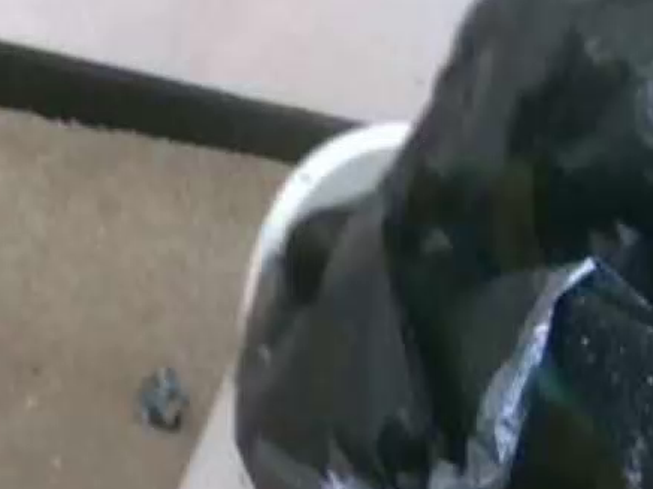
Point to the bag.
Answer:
[579, 145]

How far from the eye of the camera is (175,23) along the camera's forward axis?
0.628 m

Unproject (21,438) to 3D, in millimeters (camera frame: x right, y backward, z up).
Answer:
(-221, -504, -107)

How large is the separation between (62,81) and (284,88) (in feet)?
0.690

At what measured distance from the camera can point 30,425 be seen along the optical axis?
0.511 metres

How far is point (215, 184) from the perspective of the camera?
69.9 centimetres

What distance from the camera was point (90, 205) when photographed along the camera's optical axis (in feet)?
2.042

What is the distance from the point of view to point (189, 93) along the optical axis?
0.677 m

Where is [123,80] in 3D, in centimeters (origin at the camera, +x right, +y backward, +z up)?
(-18.5, -64.9, 11.3)

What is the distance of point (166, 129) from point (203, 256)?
0.349 feet

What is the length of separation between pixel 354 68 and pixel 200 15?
15.7 cm

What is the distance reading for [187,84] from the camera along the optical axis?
67.3cm

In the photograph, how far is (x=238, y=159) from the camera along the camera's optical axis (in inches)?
28.63

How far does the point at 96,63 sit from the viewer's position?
2.074 ft
